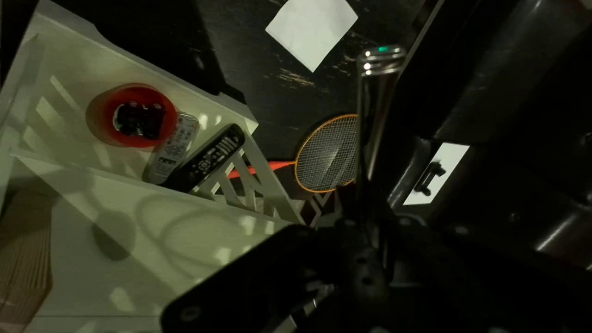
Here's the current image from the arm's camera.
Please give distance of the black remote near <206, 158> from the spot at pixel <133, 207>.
Measured point to point, the black remote near <206, 158> and the spot at pixel <133, 207> are 0.352 meters apart.
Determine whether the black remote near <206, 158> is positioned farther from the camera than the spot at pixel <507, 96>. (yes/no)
no
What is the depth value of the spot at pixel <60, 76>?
From where the picture was taken, the spot at pixel <60, 76> is about 0.543 meters away.
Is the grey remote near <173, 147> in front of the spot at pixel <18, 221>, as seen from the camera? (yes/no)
no
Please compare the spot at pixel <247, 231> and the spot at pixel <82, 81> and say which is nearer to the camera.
Weighing the spot at pixel <247, 231> against the spot at pixel <82, 81> for camera distance, the nearer is the spot at pixel <247, 231>.
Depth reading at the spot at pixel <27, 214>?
In camera coordinates, the spot at pixel <27, 214> has a depth of 0.301 meters.
